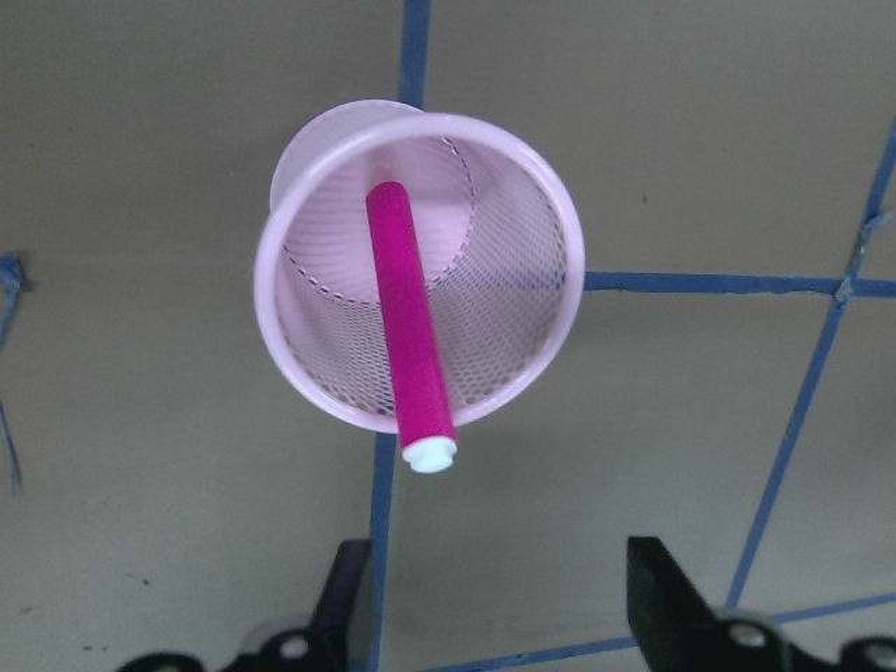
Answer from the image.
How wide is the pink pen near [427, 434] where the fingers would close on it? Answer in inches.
0.5 inches

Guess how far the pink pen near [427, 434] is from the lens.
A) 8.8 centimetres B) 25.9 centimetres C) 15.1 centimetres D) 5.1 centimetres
C) 15.1 centimetres

